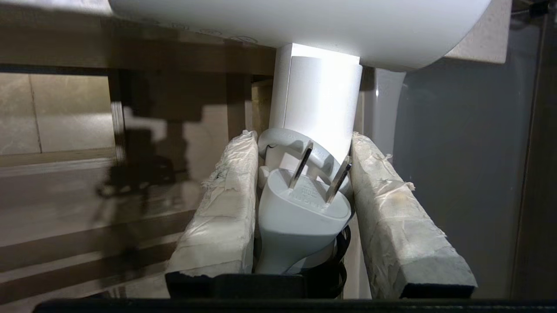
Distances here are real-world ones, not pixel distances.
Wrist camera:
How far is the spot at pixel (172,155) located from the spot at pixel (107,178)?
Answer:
approximately 147mm
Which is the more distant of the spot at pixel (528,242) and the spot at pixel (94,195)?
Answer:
the spot at pixel (528,242)
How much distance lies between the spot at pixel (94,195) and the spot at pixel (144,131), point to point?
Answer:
approximately 175mm
